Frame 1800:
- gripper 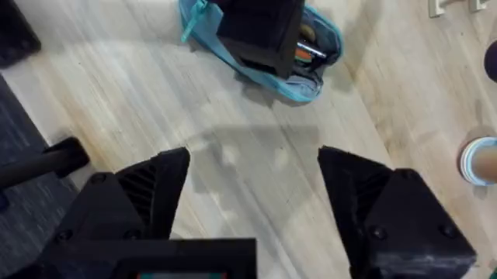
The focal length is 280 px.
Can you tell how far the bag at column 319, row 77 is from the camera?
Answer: 404 mm
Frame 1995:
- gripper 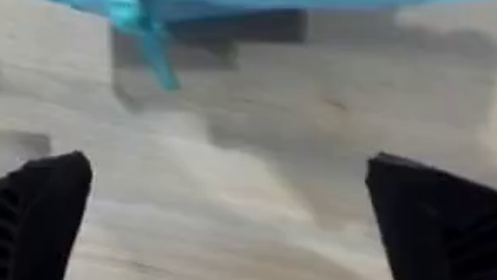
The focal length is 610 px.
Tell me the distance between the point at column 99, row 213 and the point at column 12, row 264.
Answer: 221 mm
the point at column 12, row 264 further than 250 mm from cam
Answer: no
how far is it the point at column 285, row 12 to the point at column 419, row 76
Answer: 74 mm
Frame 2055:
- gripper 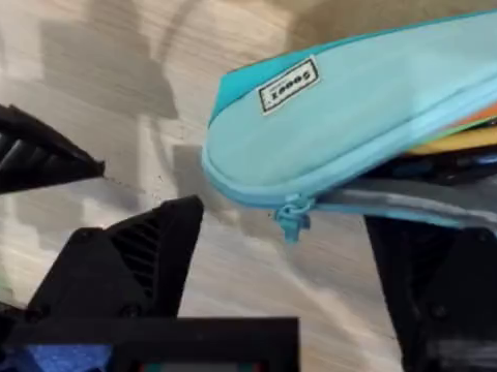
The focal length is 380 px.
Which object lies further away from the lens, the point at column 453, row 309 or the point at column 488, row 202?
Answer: the point at column 488, row 202
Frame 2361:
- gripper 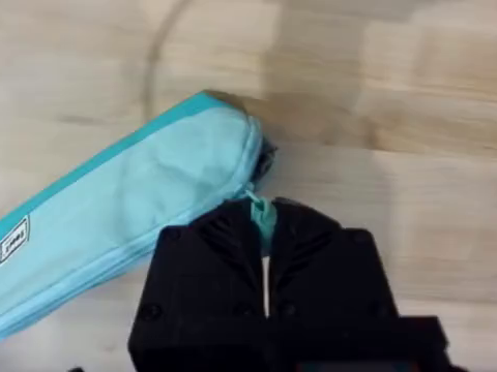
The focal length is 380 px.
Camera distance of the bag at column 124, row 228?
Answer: 217 mm
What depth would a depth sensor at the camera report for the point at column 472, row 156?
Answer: 292 mm
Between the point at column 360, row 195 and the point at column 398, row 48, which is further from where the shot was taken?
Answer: the point at column 360, row 195
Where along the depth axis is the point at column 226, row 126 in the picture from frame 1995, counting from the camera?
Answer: 327 mm
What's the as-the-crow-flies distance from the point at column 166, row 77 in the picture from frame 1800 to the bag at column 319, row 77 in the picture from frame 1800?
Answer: 223 mm
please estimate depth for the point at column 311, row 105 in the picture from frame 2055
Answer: 173 mm
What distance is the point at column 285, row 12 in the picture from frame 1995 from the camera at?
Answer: 301 mm
